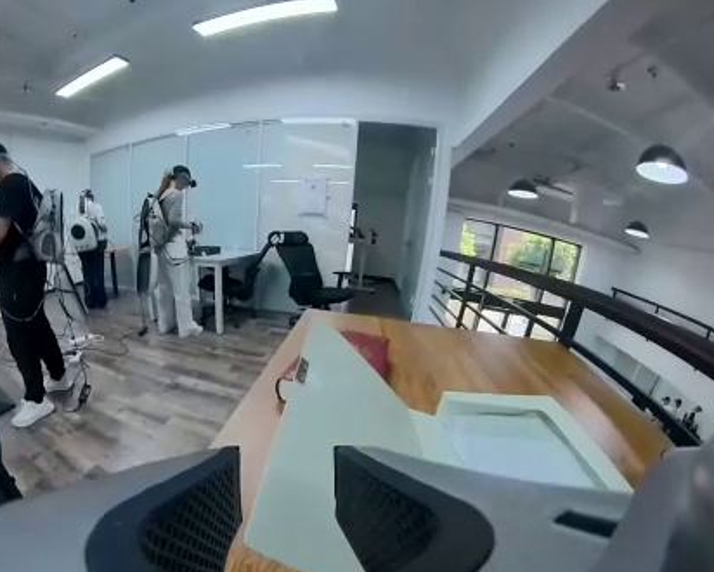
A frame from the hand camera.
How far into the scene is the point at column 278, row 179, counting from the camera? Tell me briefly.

9.5 ft from the camera.

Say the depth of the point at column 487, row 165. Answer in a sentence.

It's 17.3 ft away.

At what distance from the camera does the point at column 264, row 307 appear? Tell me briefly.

Close to 10.3 ft.

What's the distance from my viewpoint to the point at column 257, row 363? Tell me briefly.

Maybe 6.1 ft.

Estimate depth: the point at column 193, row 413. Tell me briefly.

Around 3.8 ft.

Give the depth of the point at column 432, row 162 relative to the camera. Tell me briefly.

9.7 ft, roughly.

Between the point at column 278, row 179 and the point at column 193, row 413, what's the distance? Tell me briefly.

About 8.7 ft.

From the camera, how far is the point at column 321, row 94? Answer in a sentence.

The camera is 8.9 ft from the point at column 321, row 94.

